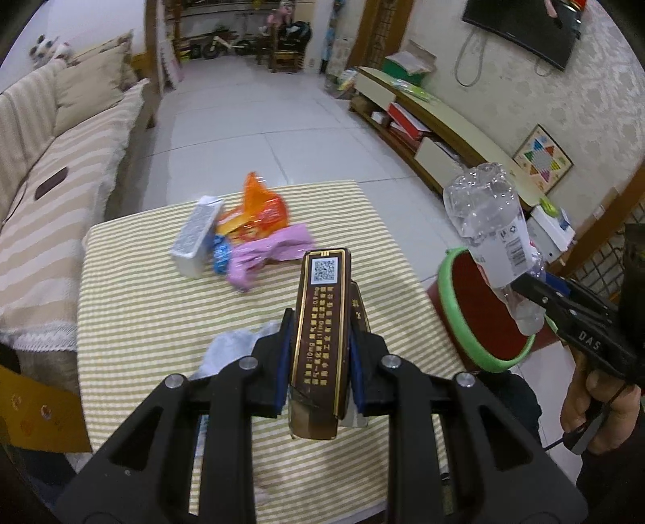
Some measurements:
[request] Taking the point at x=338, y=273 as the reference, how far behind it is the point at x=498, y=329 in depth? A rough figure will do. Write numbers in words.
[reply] Twelve inches
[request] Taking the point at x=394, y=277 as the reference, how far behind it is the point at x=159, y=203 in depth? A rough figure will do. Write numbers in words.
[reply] Twenty-two inches
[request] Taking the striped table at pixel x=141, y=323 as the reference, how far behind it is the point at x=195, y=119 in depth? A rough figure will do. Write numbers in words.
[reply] Forty-five inches
